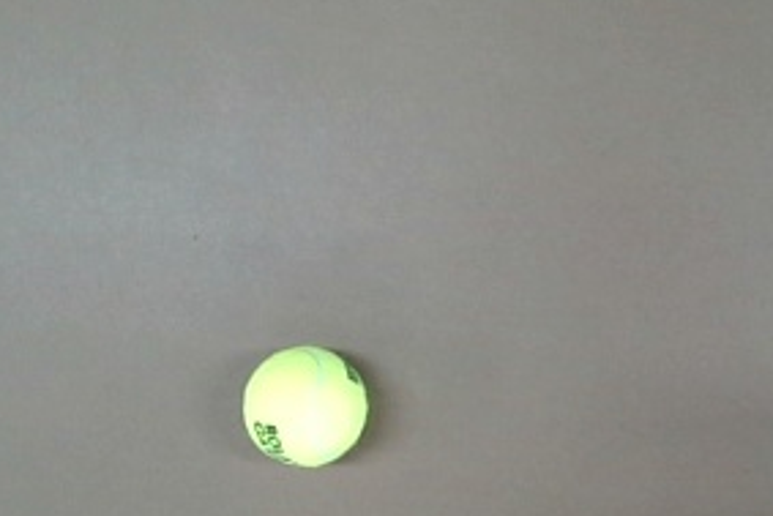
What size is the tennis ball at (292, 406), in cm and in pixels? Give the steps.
Real size ≈ 6.7 cm
Edge pixels: (244, 406), (367, 406)
Size in the image = 367 − 244 = 123 px
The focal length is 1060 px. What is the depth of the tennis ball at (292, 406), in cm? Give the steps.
Depth = focal length × real size / size in the image = 1060 × 6.7 / 123 = 57.7 cm
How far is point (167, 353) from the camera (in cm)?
62.7
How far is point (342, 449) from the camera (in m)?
0.591
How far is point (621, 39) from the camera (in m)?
0.609
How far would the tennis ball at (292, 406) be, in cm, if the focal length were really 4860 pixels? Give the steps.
Depth = focal length × real size / size in the image = 4860 × 6.7 / 123 = 264.7 cm
